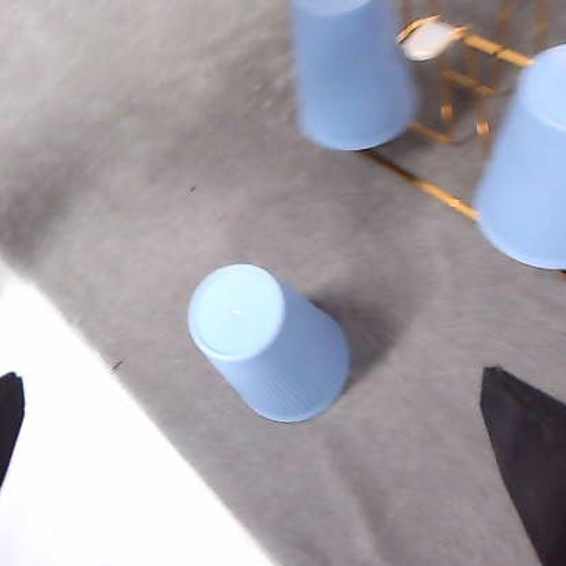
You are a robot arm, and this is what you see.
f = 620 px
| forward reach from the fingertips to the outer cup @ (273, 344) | 178 millimetres |
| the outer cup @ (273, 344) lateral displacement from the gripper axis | 11 millimetres right |
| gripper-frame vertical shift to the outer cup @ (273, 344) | 96 millimetres down |
